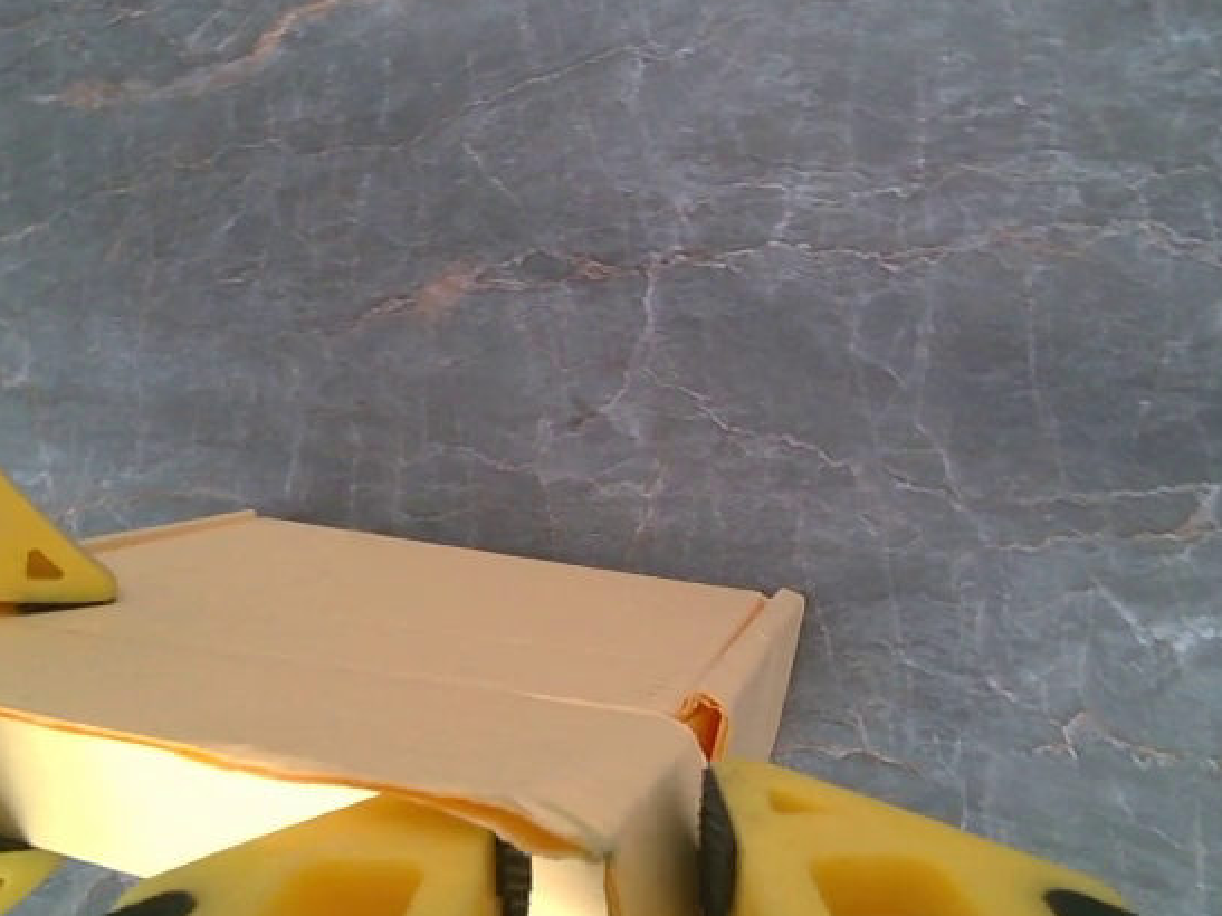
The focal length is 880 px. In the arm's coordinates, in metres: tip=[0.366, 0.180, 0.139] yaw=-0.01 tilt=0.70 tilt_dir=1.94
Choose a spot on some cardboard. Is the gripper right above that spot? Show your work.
Cardboard: pixel (278, 671)
Where the gripper would land: (615, 797)
Offset right in the image ≈ -0.051 m
Offset up in the image ≈ 0.012 m
Image right, in the arm's axes = (cos(yaw), sin(yaw)) = (cos(-0.01), sin(-0.01)) = (1.000, -0.010)
Image up, in the arm's axes = (-sin(yaw), cos(yaw)) = (0.010, 1.000)
Move = offset right · image right + offset up · image up = -0.051 · (1.000, -0.010) + 0.012 · (0.010, 1.000) = (-0.051, 0.013) m
Goal = tip + move = (0.366, 0.180) + (-0.051, 0.013) = (0.315, 0.193) m
Distance to move = √((-0.051)² + 0.013²) = 0.053 m
Lined up (within 0.02 m)? 0.053 ≥ 0.02, so no
